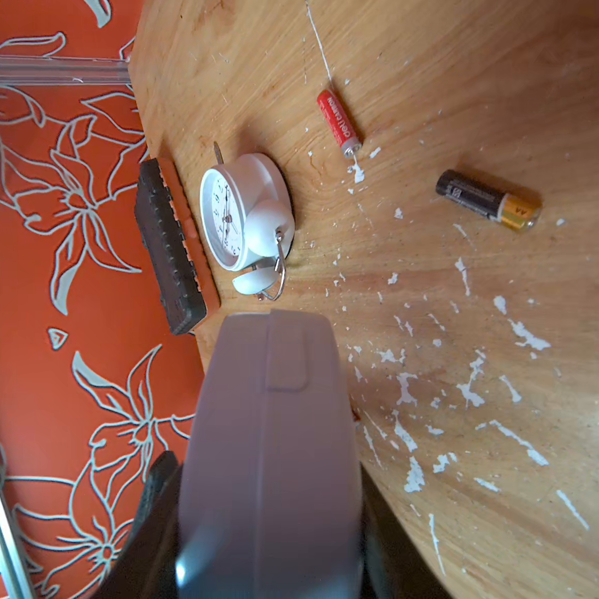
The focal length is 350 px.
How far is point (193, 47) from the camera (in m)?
0.438
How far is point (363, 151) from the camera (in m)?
0.248
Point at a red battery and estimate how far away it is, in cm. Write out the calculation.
Pixel: (328, 100)
Edges: (323, 90), (354, 153)
Apparent size = √((354 - 323)² + (153 - 90)²) = 70 px
Physical size ≈ 5.0 cm
Depth = focal length · physical size / apparent size = 350 · 5.0 / 70 = 25.0 cm
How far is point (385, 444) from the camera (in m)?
0.300
